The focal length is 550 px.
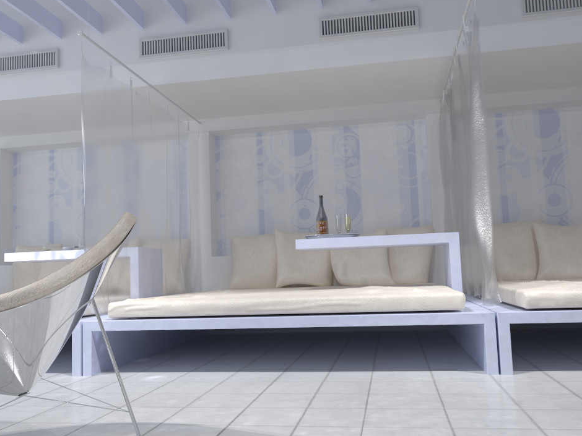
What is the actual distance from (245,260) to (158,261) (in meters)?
0.96

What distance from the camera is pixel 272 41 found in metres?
4.09

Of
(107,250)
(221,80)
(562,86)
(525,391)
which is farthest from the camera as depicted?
(562,86)

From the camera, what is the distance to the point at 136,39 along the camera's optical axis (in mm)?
4295

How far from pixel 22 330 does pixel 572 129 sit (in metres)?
4.73

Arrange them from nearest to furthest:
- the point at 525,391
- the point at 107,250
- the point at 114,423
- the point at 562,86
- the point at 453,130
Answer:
1. the point at 107,250
2. the point at 114,423
3. the point at 525,391
4. the point at 453,130
5. the point at 562,86

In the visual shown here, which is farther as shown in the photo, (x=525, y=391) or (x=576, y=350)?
(x=576, y=350)

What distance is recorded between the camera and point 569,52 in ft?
12.7

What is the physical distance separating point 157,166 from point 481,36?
2.52 m

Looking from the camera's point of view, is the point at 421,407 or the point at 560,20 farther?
the point at 560,20

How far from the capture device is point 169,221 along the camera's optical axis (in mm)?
4383

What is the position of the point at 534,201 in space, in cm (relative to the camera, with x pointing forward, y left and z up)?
(479, -212, 14)

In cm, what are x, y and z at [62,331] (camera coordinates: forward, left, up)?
(162, 67, -34)

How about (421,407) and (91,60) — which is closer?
(421,407)

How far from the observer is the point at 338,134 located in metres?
5.16

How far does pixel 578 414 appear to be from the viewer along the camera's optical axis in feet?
6.24

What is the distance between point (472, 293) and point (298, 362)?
117 centimetres

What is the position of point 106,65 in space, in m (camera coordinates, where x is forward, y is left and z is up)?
(4.32, 1.45, 1.20)

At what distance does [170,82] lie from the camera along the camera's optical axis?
13.8ft

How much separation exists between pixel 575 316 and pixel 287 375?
4.70ft

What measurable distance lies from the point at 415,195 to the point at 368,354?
1.99m

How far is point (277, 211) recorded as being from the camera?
17.1 feet

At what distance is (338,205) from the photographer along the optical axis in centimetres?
510
